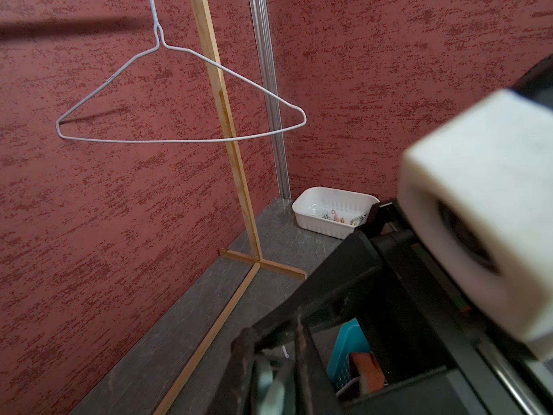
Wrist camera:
Is the spot at [102, 36] in front of the spot at [261, 320], as seen from the camera? Write 1 for yes and 0 for no.
0
From the camera's point of view, which is nearer: the spot at [259, 130] or the spot at [92, 156]?
The spot at [92, 156]
Depth-wise, the spot at [268, 83] or the spot at [28, 361]: which comes first?
The spot at [28, 361]
Would you say the spot at [133, 51] sits under 20cm away from the camera? Write 1 for yes and 0 for no.
0
What's the distance between the spot at [133, 51] and the spot at [28, 361]?
About 52.1cm
